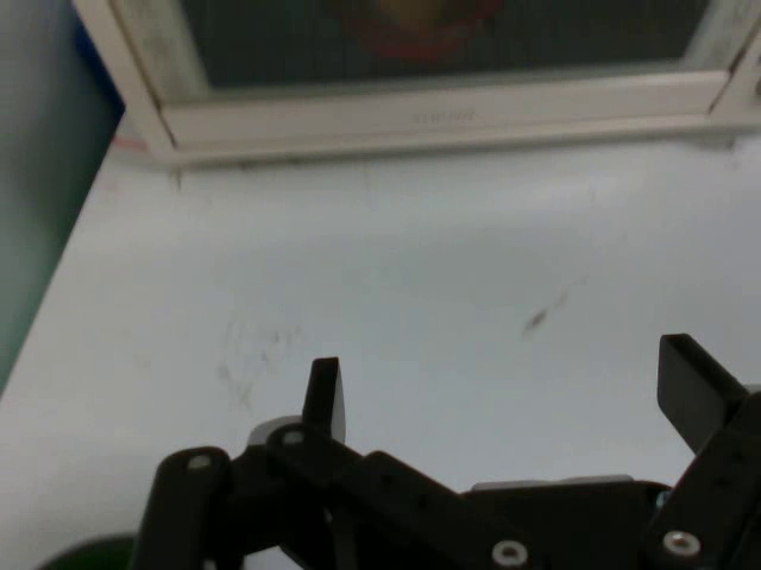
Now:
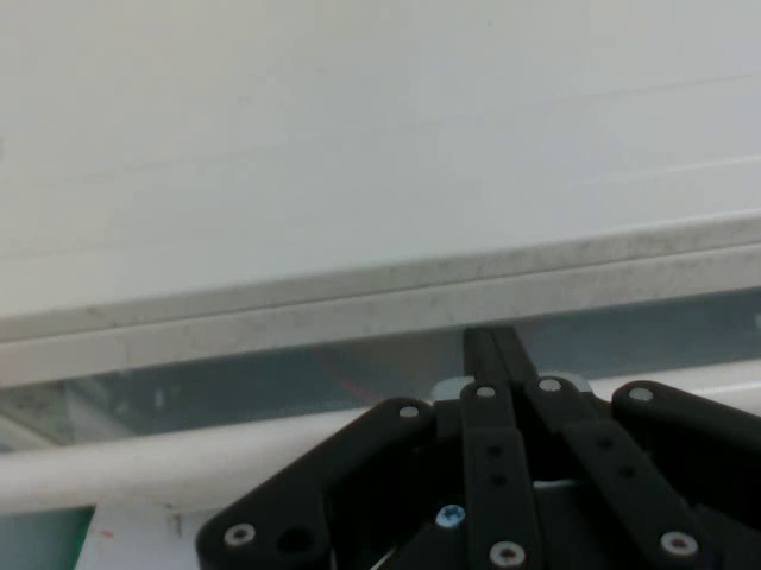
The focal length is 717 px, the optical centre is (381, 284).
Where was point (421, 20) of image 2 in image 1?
out of view
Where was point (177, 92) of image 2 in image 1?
out of view
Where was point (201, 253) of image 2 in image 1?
out of view
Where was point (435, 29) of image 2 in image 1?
out of view
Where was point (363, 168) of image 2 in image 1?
out of view
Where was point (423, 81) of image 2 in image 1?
out of view
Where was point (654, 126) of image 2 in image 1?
out of view
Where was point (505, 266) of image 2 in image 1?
out of view
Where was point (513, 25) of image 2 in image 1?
out of view
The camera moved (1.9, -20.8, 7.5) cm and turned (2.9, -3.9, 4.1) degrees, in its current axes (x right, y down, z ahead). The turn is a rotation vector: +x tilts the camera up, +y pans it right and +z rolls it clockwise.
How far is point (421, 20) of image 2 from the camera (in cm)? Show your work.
Same point in image 1: out of view, so can't triangulate
Depth by eye ≈ 27.7 cm
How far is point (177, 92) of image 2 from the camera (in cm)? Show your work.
Same point in image 1: out of view, so can't triangulate
Depth by eye ≈ 27.2 cm
